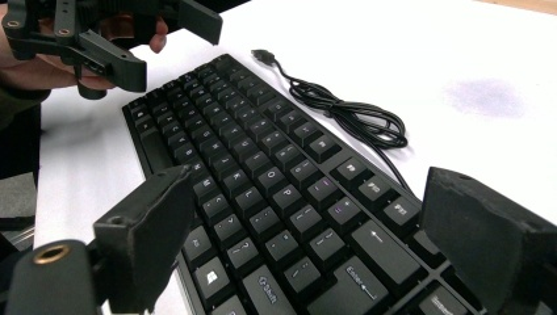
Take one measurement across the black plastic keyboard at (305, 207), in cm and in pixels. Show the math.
Actual size ≈ 12.8 cm
Endpoints: (180, 272), (378, 170)
Size in the image = sqrt((378 - 180)^2 + (272 - 170)^2) = 223 px
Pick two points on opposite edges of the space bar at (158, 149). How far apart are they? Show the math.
Actual size ≈ 1.7 cm
Endpoints: (146, 155), (166, 147)
Size in the image = sqrt((166 - 146)^2 + (155 - 147)^2) = 22 px
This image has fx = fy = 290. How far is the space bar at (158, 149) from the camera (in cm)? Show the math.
Depth = focal length * actual size / size in the image = 290 * 1.7 / 22 = 22.4 cm
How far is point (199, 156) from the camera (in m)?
0.212
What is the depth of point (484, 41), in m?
0.275
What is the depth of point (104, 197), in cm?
22.7
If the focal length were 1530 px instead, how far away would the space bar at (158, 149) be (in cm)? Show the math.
Depth = focal length * actual size / size in the image = 1530 * 1.7 / 22 = 118.2 cm
